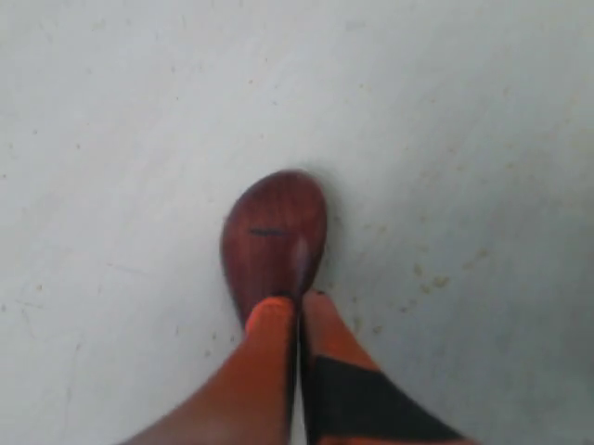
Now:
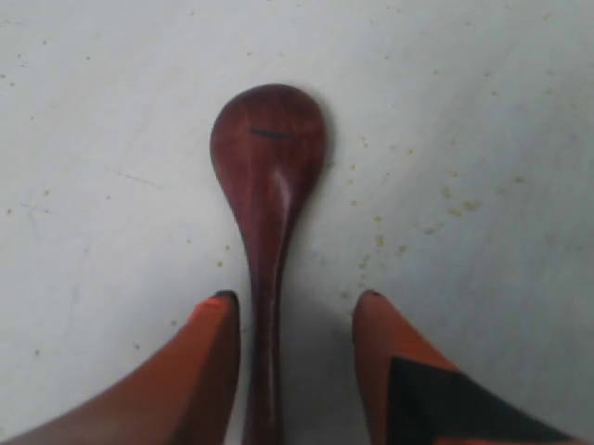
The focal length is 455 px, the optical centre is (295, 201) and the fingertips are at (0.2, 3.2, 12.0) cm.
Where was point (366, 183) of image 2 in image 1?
[344, 263]
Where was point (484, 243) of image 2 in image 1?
[455, 319]
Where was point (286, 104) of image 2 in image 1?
[282, 198]
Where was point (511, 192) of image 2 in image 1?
[477, 267]
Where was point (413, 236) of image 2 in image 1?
[389, 315]
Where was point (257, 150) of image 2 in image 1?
[255, 248]
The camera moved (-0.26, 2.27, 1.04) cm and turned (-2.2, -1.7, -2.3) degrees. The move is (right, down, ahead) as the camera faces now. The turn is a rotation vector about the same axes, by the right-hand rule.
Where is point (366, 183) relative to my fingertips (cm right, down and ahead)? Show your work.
Same point in image 1: (344, 263)
Lens distortion: small
Corrected for the turn = (344, 263) rotated by (2.2, 1.7, 2.3) degrees = (355, 248)
Parallax in y = 248 - 183 = 65 px
Pixels from centre = 248 - 201 = 47 px
Depth = (focal length * move down - pixels from centre * move ahead) / parallax = (455 * 2.27 - 47 * 1.04) / 65 = (1032.85 - 48.88) / 65 = 983.97 / 65 = 15.1 cm
Right of the camera = (x - centre x) * depth / focal length = (366 - 295) * 15.1 / 455 = 2.4 cm
Down from the camera = (y - centre y) * depth / focal length = (183 - 201) * 15.1 / 455 = -0.6 cm
Offset = (right, down, depth) - fingertips = (2.4, -0.6, 15.1) - (0.2, 3.2, 12.0) = (2.2, -3.8, 3.1) cm
Between the fingers? no
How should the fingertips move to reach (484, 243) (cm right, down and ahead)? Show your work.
Same point in image 1: (455, 319)
Lens distortion: small
Corrected for the turn = (455, 319) rotated by (2.2, 1.7, 2.3) degrees = (464, 308)
Parallax in y = 308 - 243 = 65 px
Pixels from centre = 308 - 201 = 107 px
Depth = (focal length * move down - pixels from centre * move ahead) / parallax = (455 * 2.27 - 107 * 1.04) / 65 = (1032.85 - 111.28) / 65 = 921.57 / 65 = 14.2 cm
Right of the camera = (x - centre x) * depth / focal length = (484 - 295) * 14.2 / 455 = 5.9 cm
Down from the camera = (y - centre y) * depth / focal length = (243 - 201) * 14.2 / 455 = 1.3 cm
Offset = (right, down, depth) - fingertips = (5.9, 1.3, 14.2) - (0.2, 3.2, 12.0) = (5.7, -1.9, 2.2) cm
Between the fingers? no
